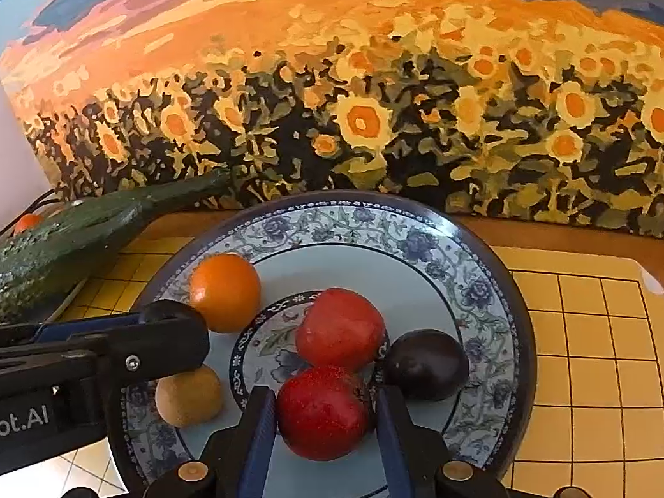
- If this photo were printed as a transparency, would the orange seen at (222, 284) appear on the left or right when viewed face-down?
(a) right
(b) left
- a
- Imagine wiping the image blank with a sideways stroke beginning at the left border. Does the sunflower painting vanish ahead of the centre point?
(a) no
(b) yes
- a
- Assuming the lens faces north, is the orange seen at (222, 284) west or east of the red fruit seen at (343, 326)?
(a) west
(b) east
- a
- Which direction, left or right, is a sideways-moving arm going if it passes over the sunflower painting before the red fruit seen at (343, 326)?
(a) left
(b) right
- a
